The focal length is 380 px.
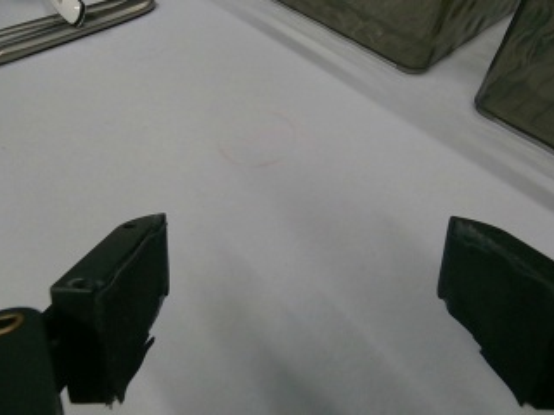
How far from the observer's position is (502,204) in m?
0.16

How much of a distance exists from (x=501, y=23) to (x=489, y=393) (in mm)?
223

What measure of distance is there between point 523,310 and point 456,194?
9.9 centimetres

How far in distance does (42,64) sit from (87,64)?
0.103 ft

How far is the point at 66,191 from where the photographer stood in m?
0.17

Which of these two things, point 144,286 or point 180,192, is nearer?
point 144,286

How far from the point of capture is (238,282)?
144 mm

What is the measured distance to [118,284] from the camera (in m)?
0.07

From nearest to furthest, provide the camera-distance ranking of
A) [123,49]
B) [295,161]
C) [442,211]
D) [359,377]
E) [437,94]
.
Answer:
[359,377] → [442,211] → [295,161] → [437,94] → [123,49]

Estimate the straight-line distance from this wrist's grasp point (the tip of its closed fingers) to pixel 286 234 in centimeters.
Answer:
4.4

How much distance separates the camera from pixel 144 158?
0.18 m

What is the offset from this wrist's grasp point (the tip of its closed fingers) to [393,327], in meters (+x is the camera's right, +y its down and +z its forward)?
(0.035, 0.035, 0.019)

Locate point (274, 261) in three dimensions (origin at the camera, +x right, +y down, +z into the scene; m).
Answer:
(-0.001, 0.022, 0.149)

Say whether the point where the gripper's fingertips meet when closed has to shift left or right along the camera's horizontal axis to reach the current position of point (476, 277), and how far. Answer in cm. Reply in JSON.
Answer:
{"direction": "right", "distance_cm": 4.0}

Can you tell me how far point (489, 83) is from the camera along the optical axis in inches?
7.25

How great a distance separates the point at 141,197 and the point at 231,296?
0.07 metres

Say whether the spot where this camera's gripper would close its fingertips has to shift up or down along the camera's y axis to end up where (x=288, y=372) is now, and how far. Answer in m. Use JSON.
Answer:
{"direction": "down", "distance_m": 0.048}

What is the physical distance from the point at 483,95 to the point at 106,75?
212 millimetres

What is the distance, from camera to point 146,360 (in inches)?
5.06

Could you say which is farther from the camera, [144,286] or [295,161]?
[295,161]

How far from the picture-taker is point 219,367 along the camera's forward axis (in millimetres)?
127

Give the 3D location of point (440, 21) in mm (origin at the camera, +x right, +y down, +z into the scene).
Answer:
(82, -93, 189)

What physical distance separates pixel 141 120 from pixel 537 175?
193mm

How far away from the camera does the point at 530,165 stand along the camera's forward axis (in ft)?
0.56

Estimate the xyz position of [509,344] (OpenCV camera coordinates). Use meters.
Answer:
(0.046, 0.027, 0.076)

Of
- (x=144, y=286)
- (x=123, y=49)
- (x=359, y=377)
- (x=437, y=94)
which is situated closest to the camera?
(x=144, y=286)

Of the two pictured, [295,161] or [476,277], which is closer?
[476,277]
